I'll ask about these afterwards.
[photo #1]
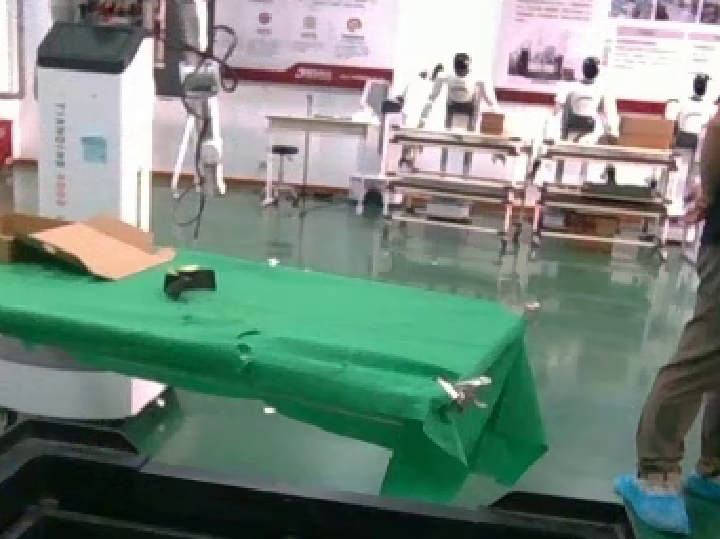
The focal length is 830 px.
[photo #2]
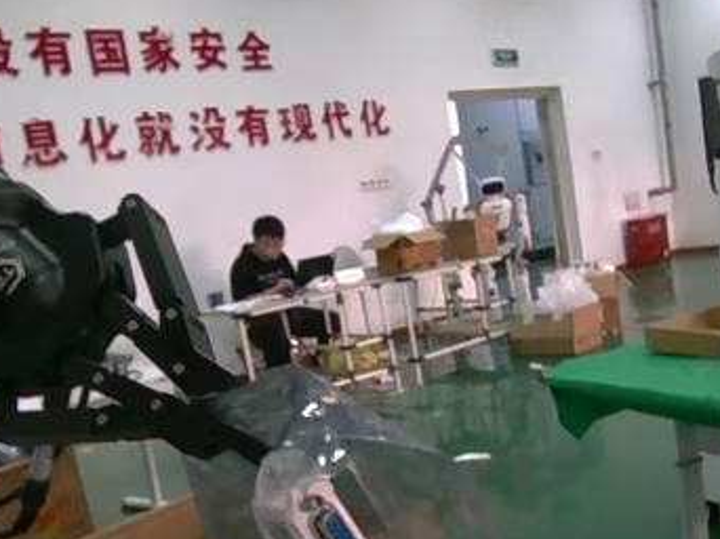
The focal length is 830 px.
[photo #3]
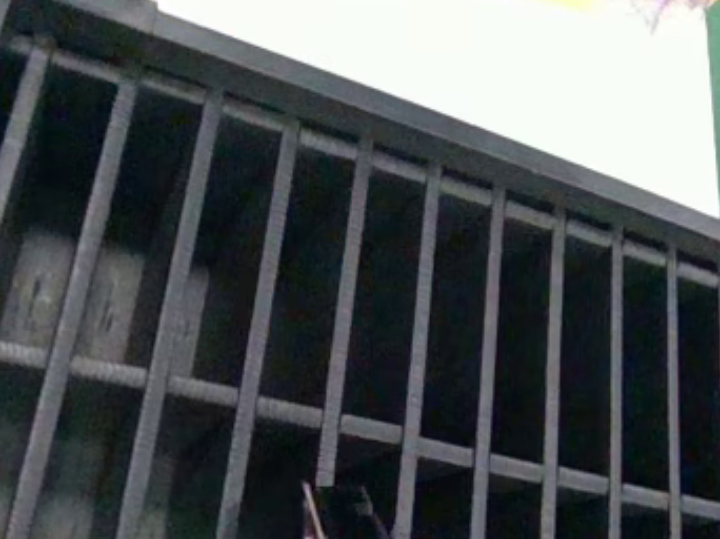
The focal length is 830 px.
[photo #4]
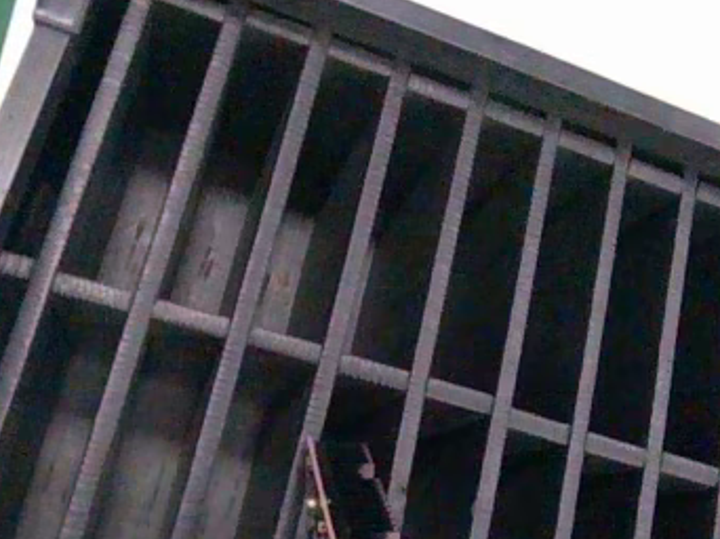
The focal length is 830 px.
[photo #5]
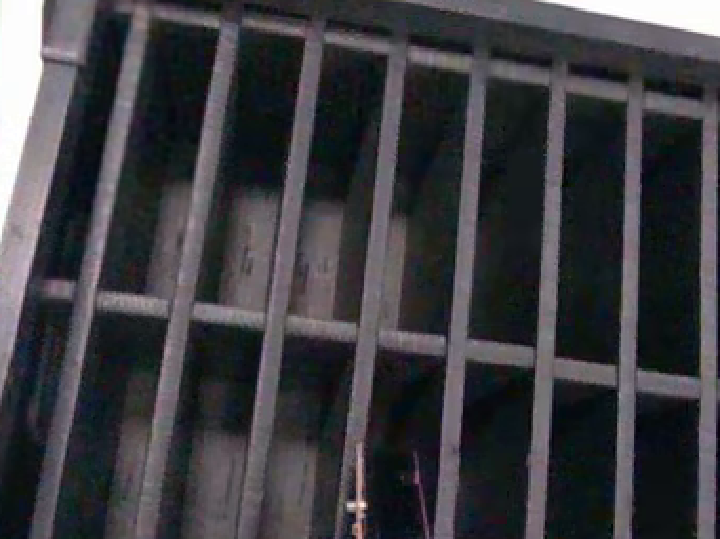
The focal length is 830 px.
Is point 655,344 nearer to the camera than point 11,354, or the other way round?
point 11,354
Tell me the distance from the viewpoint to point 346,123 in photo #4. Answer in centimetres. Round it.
roughly 32 centimetres
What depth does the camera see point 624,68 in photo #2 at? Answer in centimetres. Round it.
roughly 769 centimetres
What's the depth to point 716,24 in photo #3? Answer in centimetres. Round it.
roughly 201 centimetres
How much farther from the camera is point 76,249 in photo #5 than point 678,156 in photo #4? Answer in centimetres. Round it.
5 centimetres
